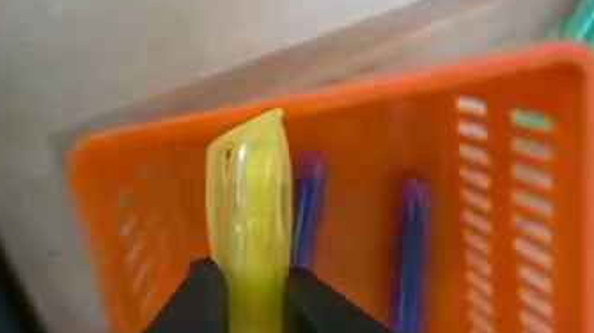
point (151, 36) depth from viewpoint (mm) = 161
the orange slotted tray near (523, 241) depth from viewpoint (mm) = 158
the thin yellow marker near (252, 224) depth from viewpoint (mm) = 97
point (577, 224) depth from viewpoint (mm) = 138
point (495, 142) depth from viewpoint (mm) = 161
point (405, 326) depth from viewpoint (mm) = 190
